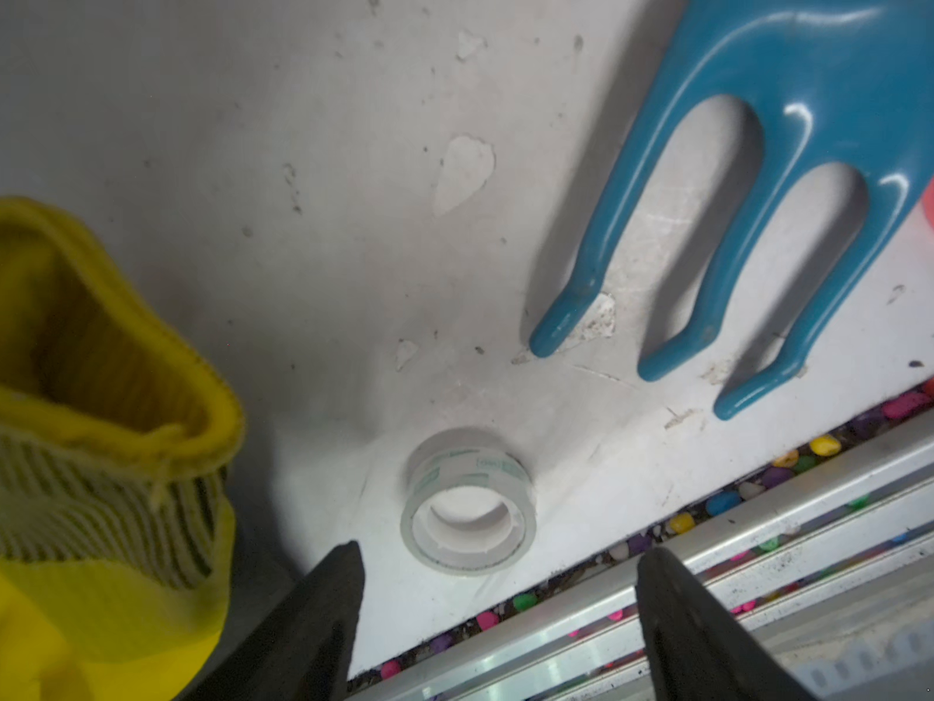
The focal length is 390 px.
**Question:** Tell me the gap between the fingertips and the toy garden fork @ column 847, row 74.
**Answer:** 11.9cm

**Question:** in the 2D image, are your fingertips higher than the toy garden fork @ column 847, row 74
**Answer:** no

